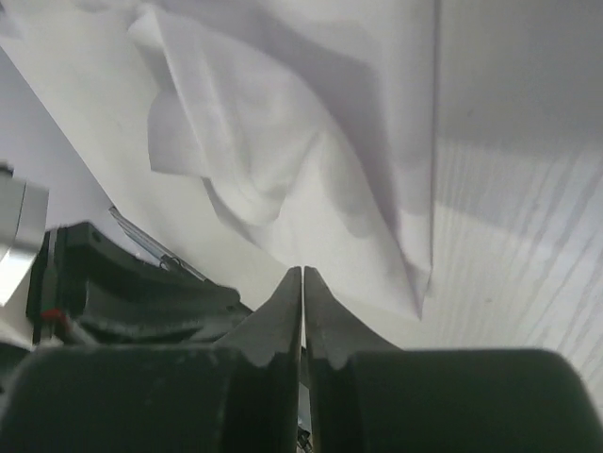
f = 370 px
How much distance separates the camera from the spot at pixel (399, 26)?
a. 5.4 cm
b. 14.8 cm
c. 9.0 cm
b. 14.8 cm
Tell me which of the spot at pixel (285, 45) and the spot at pixel (435, 338) is more distant from the lens.
a. the spot at pixel (285, 45)
b. the spot at pixel (435, 338)
b. the spot at pixel (435, 338)
distance from camera to the spot at pixel (104, 268)?
a. 33.0 cm
b. 21.4 cm
b. 21.4 cm
depth of the spot at pixel (93, 251)
a. 10.7 cm
b. 21.2 cm
b. 21.2 cm
